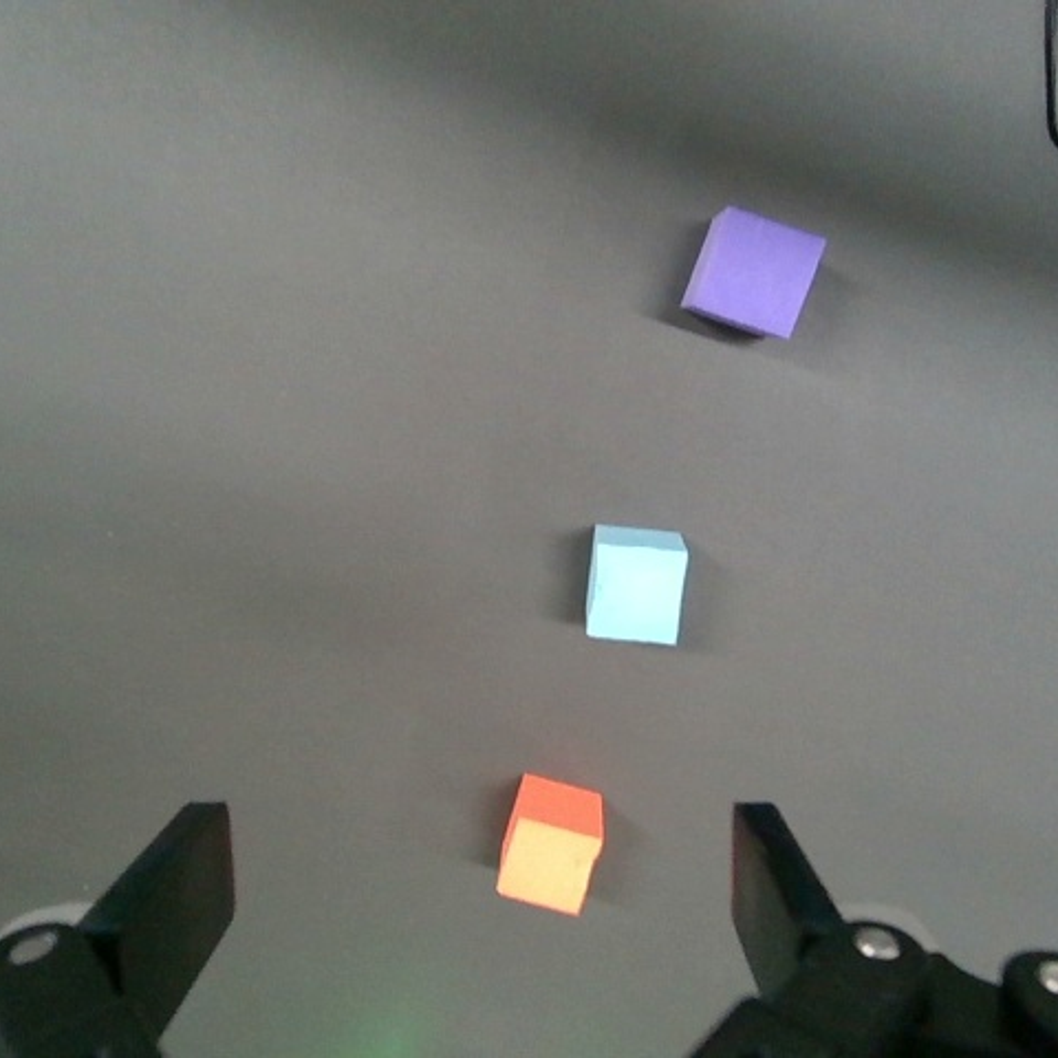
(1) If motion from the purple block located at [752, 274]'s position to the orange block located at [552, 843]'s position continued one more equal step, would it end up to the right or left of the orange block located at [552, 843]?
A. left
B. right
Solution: A
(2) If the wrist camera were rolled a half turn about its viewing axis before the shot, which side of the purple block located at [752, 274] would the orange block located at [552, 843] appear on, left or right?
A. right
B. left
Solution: A
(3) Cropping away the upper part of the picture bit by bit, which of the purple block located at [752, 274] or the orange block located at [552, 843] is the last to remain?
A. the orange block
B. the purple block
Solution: A
